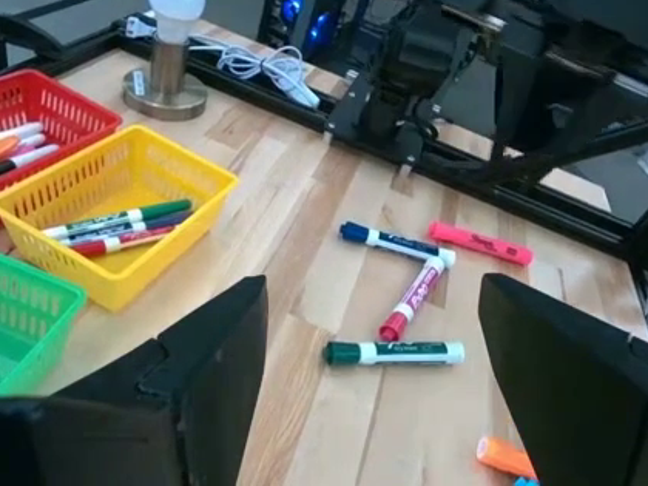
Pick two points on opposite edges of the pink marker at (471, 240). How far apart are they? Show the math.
True span ≈ 12.4 cm
Edge pixels: (429, 228), (532, 259)
Apparent span = √((532 − 429)² + (259 − 228)²) = 108 px
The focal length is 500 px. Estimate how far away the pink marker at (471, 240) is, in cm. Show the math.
Distance from the camera = focal length × true span / apparent span = 500 × 12.4 / 108 = 57.4 cm
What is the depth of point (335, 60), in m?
2.485
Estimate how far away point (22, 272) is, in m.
0.303
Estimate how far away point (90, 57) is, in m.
0.616
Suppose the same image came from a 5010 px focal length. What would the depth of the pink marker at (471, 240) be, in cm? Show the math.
Distance from the camera = focal length × true span / apparent span = 5010 × 12.4 / 108 = 575.2 cm
